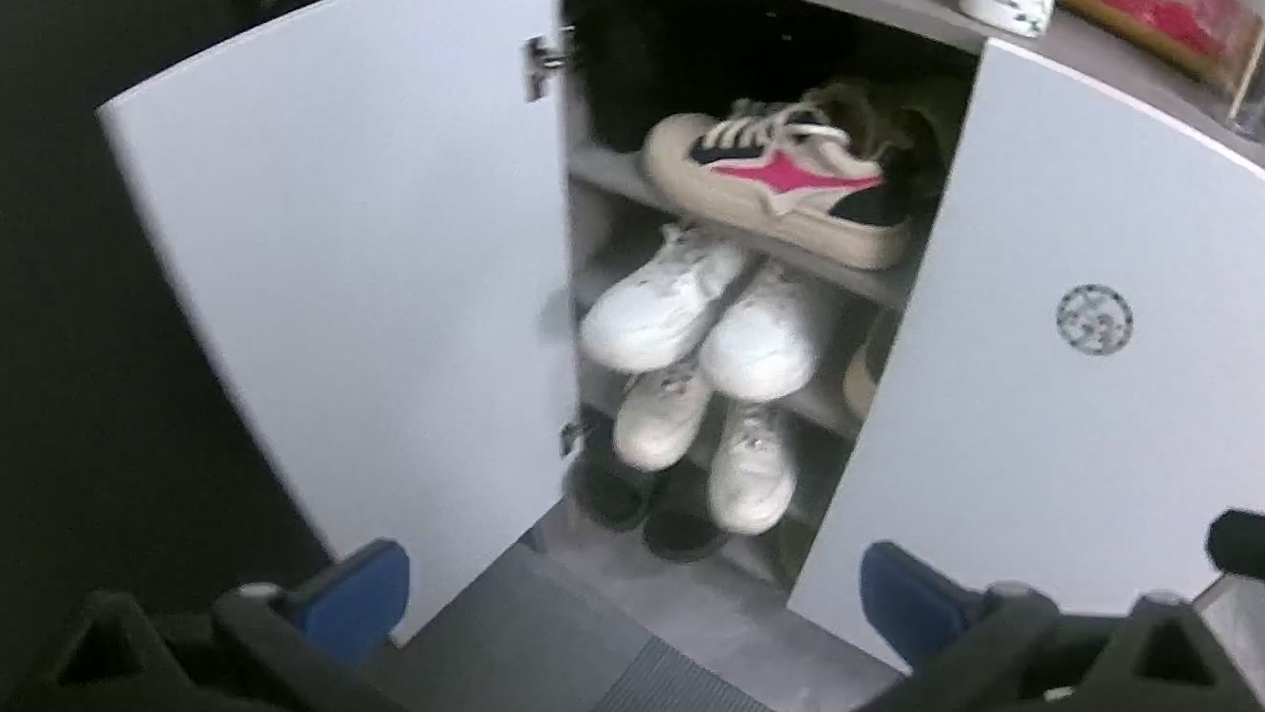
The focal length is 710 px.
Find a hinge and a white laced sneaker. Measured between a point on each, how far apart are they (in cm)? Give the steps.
Hinge: at (539, 55), depth ≈ 57.3 cm
White laced sneaker: at (754, 458), depth ≈ 78.9 cm
Difference in the image plane ≈ 43.0 cm
Depth difference = 78.9 − 57.3 = 21.6 cm
Total distance = √(difference in the image plane² + depth difference²) = √(43.0² + 21.6²) = 48.1 cm
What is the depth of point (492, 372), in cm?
75.1
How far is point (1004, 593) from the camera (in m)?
0.094
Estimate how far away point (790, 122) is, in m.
0.528
